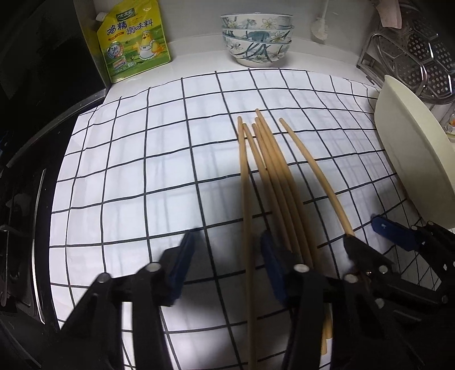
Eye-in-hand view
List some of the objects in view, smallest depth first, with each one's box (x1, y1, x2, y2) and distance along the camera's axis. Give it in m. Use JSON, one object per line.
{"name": "white checkered cloth", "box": [49, 69, 440, 370], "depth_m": 0.152}
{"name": "floral ceramic bowl", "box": [223, 34, 290, 67], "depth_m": 0.205}

